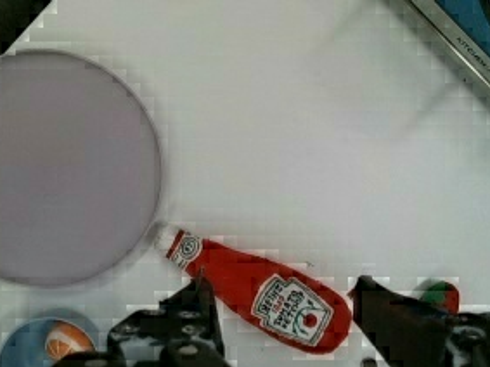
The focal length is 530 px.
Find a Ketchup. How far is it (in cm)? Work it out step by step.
Pixel: (281, 298)
Opposite edges: (158, 241), (347, 335)
Size in pixels = √((347 − 158)² + (335 − 241)²) = 211 px
True size ≈ 21.3 cm
Depth = focal length × true size ÷ size in pixels = 530 × 21.3 ÷ 211 = 53.5 cm
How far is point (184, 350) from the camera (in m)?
0.109
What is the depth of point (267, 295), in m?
0.530
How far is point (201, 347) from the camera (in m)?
0.113
